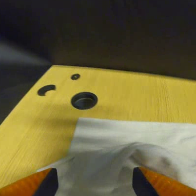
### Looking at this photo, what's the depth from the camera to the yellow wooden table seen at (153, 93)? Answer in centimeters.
32.1 centimetres

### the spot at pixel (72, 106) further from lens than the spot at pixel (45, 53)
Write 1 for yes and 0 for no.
0

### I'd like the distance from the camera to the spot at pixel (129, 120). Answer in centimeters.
27.4 centimetres

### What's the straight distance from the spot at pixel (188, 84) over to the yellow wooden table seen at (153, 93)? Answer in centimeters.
10.6 centimetres

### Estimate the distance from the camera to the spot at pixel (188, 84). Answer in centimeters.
33.5 centimetres

